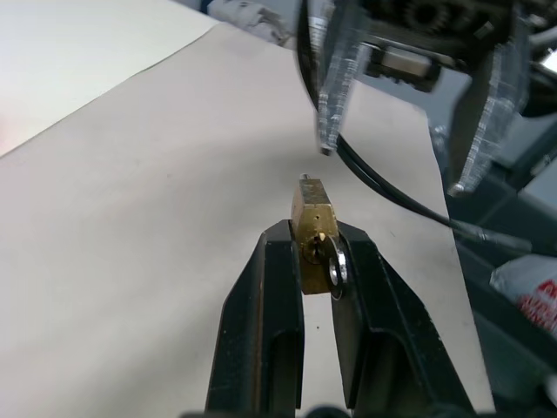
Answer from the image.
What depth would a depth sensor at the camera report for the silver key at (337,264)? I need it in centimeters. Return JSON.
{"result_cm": 7.7}
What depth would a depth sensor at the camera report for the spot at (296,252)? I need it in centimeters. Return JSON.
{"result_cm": 7.8}
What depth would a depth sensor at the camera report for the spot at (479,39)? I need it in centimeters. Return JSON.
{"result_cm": 12.6}
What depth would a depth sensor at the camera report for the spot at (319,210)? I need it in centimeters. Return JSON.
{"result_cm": 8.6}
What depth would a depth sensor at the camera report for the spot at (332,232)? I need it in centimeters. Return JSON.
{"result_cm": 8.6}
